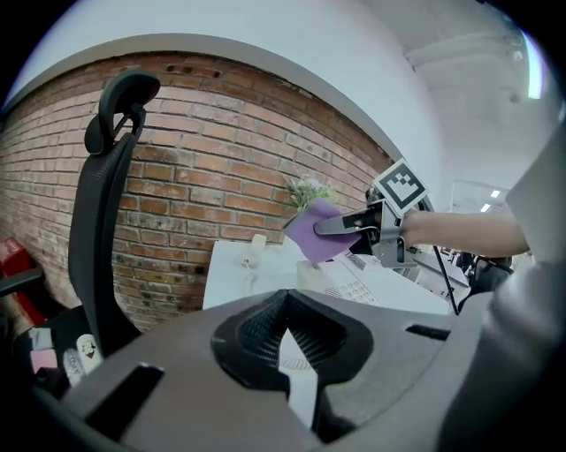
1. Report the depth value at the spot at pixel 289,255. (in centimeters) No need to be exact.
~47 cm
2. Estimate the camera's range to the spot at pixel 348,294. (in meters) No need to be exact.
~0.26 m
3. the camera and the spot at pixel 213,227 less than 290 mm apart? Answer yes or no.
No
